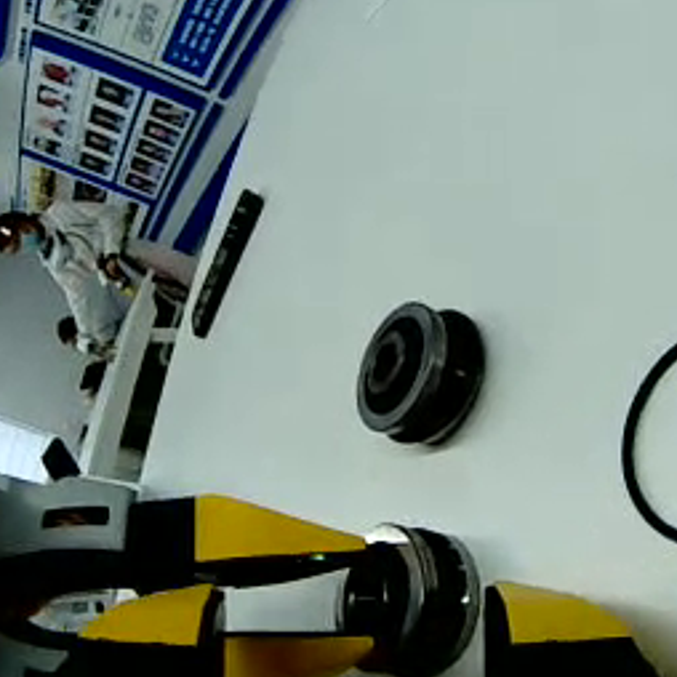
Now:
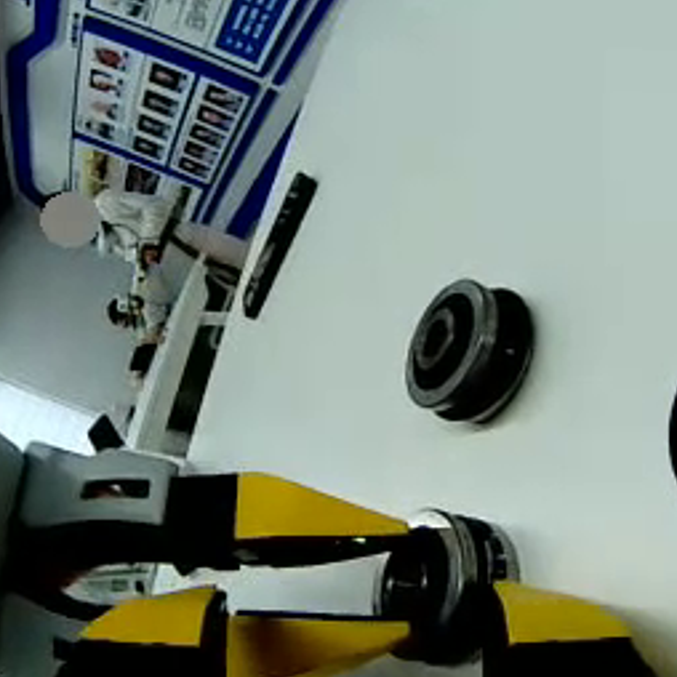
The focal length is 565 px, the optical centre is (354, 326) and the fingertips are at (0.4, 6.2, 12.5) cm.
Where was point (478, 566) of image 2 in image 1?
[438, 578]
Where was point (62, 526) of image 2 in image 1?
[25, 555]
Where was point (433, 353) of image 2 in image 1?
[383, 376]
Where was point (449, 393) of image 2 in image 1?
[401, 416]
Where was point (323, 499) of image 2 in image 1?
[281, 519]
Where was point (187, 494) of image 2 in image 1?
[146, 519]
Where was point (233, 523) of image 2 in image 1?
[193, 546]
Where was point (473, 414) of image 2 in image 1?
[425, 436]
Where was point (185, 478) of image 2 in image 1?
[143, 503]
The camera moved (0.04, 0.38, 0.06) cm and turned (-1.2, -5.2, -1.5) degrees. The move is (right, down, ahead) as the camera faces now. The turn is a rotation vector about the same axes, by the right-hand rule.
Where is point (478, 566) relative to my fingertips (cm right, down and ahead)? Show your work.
Match in image 1: (438, 578)
Lens distortion: too large to triangulate
Depth: about 12.5 cm
Right of the camera: about 3.0 cm
Down from the camera: about 5.8 cm
Offset = (right, down, depth) - fingertips = (3.0, 5.8, 12.5) - (0.4, 6.2, 12.5) = (2.6, -0.4, 0.0) cm
Is that point where the fingertips would close? maybe
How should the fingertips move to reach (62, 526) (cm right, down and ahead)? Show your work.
Match in image 1: (25, 555)
Lens distortion: too large to triangulate
Depth: about 14.7 cm
Right of the camera: about -8.8 cm
Down from the camera: about 6.1 cm
Offset = (right, down, depth) - fingertips = (-8.8, 6.1, 14.7) - (0.4, 6.2, 12.5) = (-9.2, -0.1, 2.2) cm
Is that point where the fingertips would close? no
